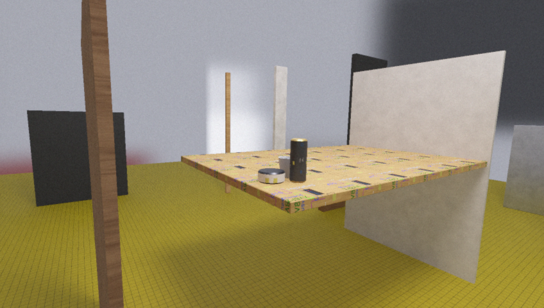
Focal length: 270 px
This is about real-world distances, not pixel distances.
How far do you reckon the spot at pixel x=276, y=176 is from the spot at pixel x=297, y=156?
89mm

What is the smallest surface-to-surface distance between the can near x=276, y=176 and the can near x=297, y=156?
15mm

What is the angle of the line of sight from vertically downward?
82°

